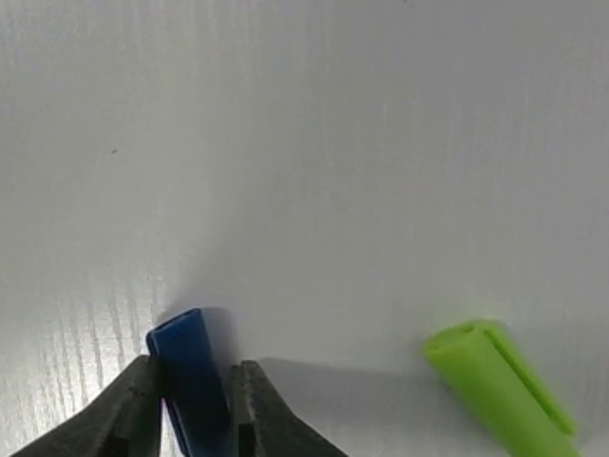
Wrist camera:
The photo places the spot at pixel [115, 153] at a depth of 13.8 cm.
The range from the camera to the spot at pixel [154, 217] is 14.1 cm.
Measured from the camera, the spot at pixel [476, 82] is 13.4 cm away.
In this image, the depth of the spot at pixel [16, 405] is roughly 15.2 cm.
The spot at pixel [275, 144] lies at roughly 13.7 cm from the camera.
